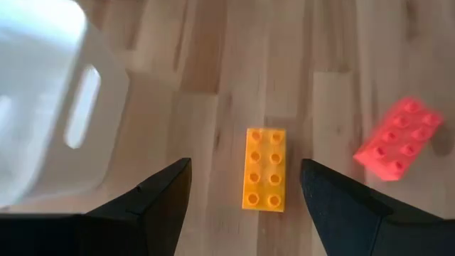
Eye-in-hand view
<question>From this camera angle, which side of the orange-yellow brick at (264, 169) should you avoid searching to find the red brick at (398, 139): left or right?</question>
<answer>Left.</answer>
<question>Should the gripper head right in the camera's view if it wants to get sideways closer to the red brick at (398, 139)?</question>
<answer>Yes.</answer>
